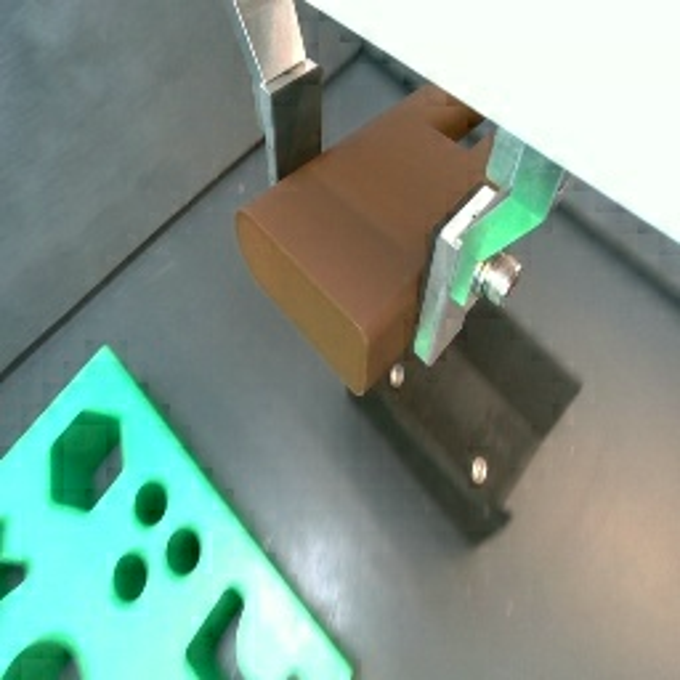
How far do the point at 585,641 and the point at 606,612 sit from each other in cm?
2.0

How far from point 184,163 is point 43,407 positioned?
0.197 metres

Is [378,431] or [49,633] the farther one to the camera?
[378,431]

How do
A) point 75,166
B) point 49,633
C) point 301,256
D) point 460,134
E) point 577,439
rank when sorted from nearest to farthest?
point 301,256
point 460,134
point 49,633
point 577,439
point 75,166

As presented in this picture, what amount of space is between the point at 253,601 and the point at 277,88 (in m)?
0.195

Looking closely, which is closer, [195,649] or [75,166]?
[195,649]

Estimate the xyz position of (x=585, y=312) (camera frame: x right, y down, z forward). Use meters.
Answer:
(0.203, -0.018, 0.331)

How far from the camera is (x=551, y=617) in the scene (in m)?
0.259

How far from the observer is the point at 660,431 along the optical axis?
0.295 m

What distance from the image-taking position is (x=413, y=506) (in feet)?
0.947

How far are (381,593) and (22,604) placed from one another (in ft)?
0.698

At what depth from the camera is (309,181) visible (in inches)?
5.96

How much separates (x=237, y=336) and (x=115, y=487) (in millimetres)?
127

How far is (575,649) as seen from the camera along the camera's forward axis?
252 millimetres

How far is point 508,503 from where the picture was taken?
28.5 centimetres

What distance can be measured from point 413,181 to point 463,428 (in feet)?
0.602

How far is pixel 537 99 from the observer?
0.065 metres

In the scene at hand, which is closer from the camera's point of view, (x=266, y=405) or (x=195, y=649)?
(x=195, y=649)

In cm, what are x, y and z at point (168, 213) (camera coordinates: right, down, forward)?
(-15.1, -8.9, 38.2)

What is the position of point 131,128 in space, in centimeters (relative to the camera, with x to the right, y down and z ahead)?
(-17.5, -14.0, 35.9)

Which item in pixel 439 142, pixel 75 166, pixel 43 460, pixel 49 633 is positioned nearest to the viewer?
pixel 439 142

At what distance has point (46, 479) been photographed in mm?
262

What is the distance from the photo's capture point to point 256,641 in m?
0.222
